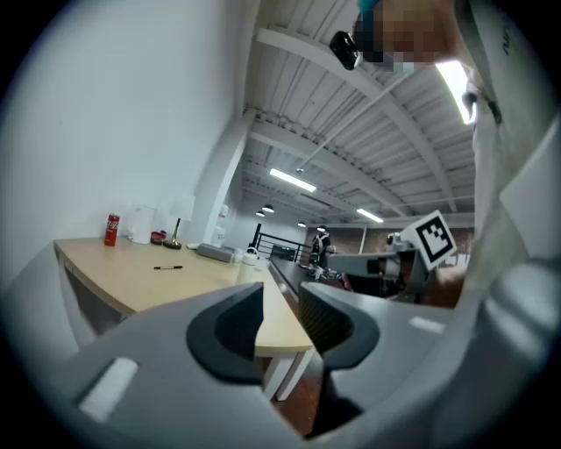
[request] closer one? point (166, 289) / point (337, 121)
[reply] I'd say point (166, 289).
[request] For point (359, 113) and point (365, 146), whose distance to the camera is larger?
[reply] It's point (365, 146).
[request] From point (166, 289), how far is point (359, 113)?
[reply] I'd say 2.06 m.
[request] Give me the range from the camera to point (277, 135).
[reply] That's 2.08 m.
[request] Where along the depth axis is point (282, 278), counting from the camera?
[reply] Roughly 0.96 m.
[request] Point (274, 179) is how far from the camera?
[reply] Approximately 4.10 m.
